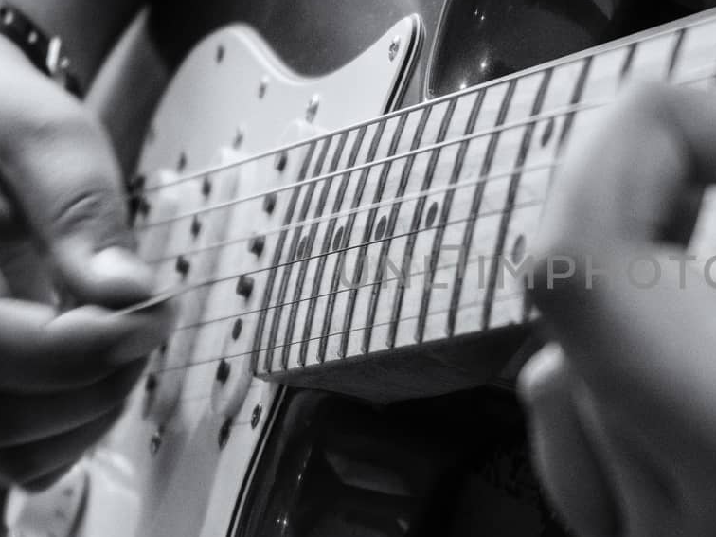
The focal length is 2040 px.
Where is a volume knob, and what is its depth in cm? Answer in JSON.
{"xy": [51, 510], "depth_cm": 56.2}
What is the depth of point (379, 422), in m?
0.477
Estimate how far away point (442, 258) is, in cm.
39.2
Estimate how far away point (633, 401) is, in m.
0.314
